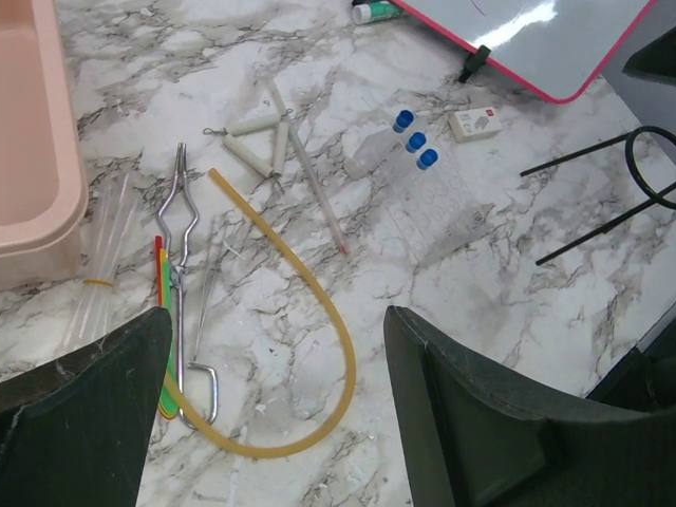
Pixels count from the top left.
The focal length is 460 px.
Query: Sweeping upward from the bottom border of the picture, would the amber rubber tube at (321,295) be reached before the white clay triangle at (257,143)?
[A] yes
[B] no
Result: [A]
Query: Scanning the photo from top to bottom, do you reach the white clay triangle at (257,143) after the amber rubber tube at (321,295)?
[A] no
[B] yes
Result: [A]
